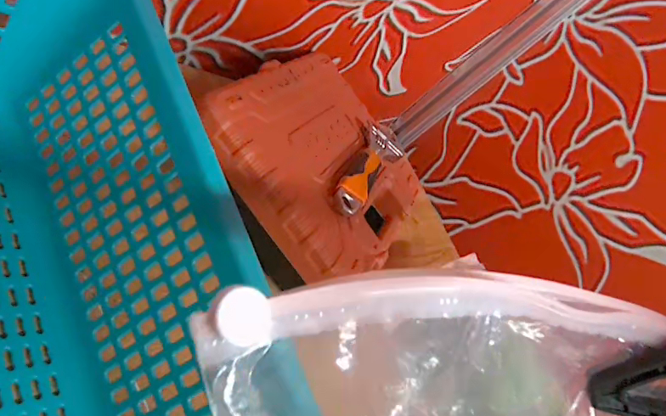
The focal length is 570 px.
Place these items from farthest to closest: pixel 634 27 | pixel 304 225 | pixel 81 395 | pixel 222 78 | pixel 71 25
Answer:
1. pixel 634 27
2. pixel 222 78
3. pixel 304 225
4. pixel 71 25
5. pixel 81 395

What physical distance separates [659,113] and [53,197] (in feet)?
2.354

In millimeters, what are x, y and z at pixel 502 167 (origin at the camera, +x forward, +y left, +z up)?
(844, -249, 55)

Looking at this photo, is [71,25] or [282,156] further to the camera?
[282,156]

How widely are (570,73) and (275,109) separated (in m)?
0.502

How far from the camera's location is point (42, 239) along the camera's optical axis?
31.0 cm

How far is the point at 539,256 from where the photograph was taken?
81.2cm

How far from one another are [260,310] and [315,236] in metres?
0.254

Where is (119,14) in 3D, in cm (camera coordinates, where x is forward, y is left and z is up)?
(31.6, 11.8, 10.0)

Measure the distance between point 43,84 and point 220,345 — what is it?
0.231 meters

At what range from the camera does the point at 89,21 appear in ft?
1.060

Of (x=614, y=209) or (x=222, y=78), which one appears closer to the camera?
(x=222, y=78)

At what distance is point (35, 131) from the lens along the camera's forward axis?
0.330 meters

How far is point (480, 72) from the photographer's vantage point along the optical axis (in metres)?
0.850

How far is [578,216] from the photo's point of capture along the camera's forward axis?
78.5 centimetres

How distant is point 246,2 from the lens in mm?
529

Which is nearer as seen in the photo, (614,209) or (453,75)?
(614,209)

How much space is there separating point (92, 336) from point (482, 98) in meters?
0.704

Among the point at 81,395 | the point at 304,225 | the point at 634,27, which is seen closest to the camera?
the point at 81,395

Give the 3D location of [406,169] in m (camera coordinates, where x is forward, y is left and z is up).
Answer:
(0.639, -0.082, 0.040)

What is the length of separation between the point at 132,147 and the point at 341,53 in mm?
418

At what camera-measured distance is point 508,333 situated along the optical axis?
242mm

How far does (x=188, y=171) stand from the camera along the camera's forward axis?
0.283m
